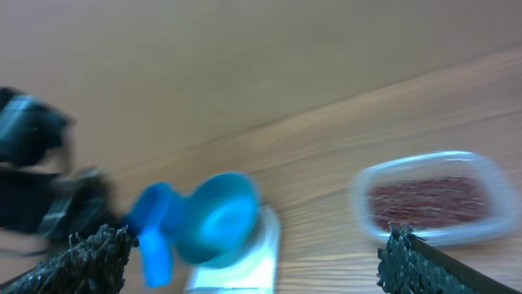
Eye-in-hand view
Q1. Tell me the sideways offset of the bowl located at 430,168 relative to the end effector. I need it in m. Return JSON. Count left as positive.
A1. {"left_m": -0.237}

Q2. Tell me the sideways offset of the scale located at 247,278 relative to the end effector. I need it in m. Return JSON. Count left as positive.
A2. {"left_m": 0.019}

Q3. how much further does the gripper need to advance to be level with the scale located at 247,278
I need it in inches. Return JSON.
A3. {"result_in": 8.8}

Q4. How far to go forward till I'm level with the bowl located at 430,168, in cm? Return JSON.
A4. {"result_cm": 25.0}

